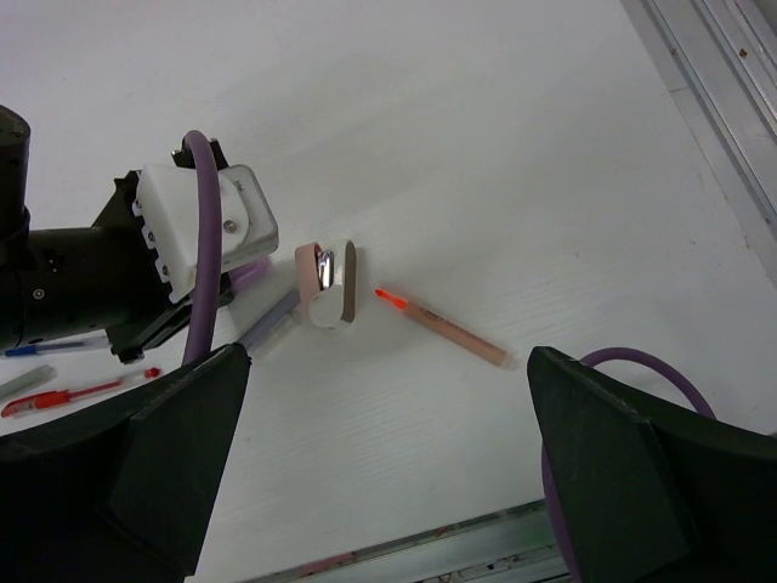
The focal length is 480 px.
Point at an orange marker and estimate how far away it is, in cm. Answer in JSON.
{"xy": [448, 332], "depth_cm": 32.5}
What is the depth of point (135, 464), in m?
0.086
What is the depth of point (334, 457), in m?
0.335
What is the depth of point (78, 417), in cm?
9.0
